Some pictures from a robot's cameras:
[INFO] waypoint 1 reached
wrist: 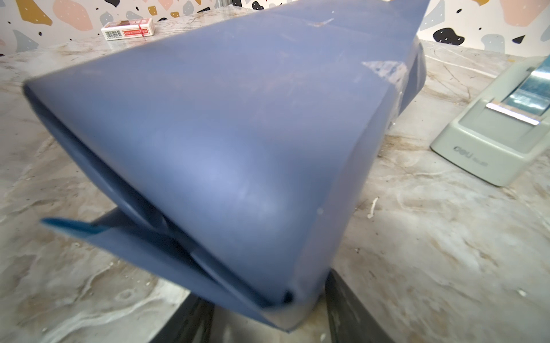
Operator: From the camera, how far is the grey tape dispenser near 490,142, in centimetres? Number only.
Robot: 13.1
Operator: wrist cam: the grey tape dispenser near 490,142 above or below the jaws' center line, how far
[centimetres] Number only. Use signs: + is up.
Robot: +4.4
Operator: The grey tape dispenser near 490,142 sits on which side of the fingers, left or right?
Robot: right
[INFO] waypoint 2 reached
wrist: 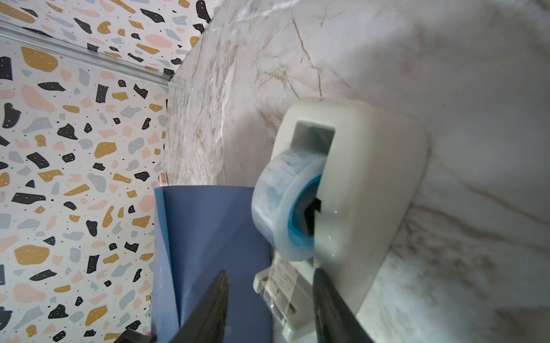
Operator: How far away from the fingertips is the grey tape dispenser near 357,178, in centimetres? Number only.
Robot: 6.3
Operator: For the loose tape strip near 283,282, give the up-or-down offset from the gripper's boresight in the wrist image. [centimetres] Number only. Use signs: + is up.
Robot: -1.6
